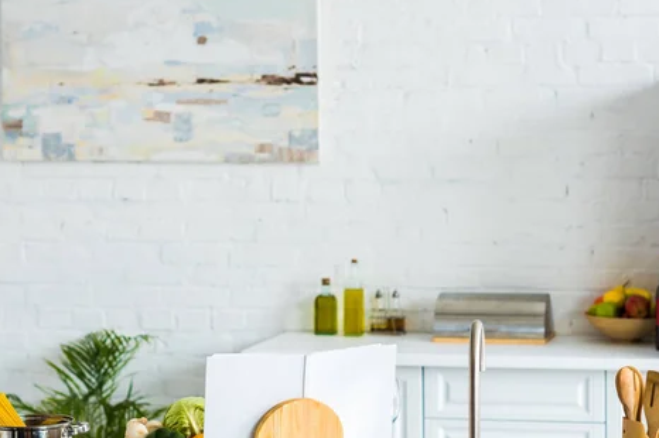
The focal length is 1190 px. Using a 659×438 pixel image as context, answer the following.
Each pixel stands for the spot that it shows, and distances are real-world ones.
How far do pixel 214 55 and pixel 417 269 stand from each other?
114 centimetres

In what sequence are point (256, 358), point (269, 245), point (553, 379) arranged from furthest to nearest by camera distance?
point (269, 245), point (553, 379), point (256, 358)

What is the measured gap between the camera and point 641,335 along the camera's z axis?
422 cm

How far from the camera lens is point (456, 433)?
3.97 metres

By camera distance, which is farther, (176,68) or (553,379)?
(176,68)

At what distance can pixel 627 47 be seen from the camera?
14.3 ft

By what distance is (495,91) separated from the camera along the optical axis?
4.47 meters

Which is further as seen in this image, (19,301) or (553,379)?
(19,301)

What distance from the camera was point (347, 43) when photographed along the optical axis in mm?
4576

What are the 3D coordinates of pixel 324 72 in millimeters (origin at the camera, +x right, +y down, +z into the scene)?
(-19, -563, 4592)

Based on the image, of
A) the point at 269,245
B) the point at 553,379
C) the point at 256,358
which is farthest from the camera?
the point at 269,245

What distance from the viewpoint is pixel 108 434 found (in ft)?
14.6

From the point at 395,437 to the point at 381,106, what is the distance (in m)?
1.31

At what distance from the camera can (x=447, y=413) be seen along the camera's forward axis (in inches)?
156

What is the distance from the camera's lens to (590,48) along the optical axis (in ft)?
14.4

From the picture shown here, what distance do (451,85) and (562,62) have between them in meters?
0.42

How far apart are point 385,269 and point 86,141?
1.29 metres

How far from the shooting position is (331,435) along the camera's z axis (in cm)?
238

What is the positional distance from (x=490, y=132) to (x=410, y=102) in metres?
0.32

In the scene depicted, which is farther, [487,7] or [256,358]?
[487,7]

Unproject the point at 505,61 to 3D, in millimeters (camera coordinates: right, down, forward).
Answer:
(660, -591, 4460)

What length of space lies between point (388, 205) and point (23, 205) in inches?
58.3

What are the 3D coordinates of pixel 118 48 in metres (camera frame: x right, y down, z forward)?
(-0.83, -0.67, 4.70)
